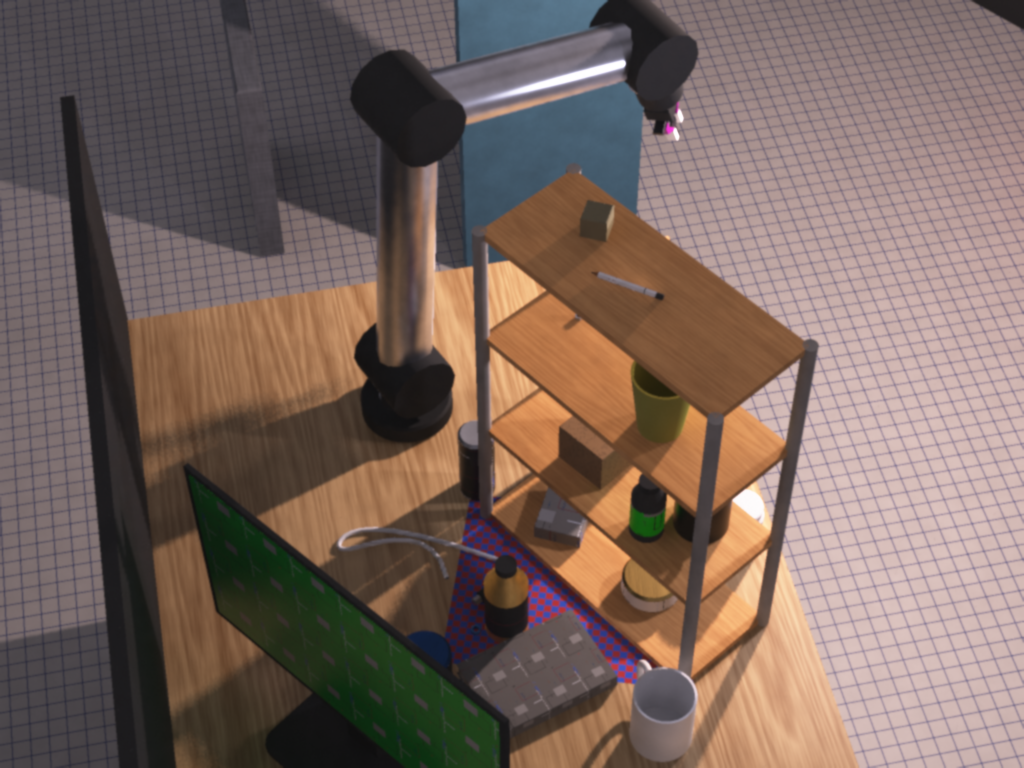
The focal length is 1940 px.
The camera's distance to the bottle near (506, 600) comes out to 8.6 ft.
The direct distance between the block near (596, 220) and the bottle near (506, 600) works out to 1.9 ft.
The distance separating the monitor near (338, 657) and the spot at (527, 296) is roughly 2.9 ft.
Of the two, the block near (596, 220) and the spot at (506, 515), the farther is the spot at (506, 515).
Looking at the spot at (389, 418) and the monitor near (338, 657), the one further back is the spot at (389, 418).
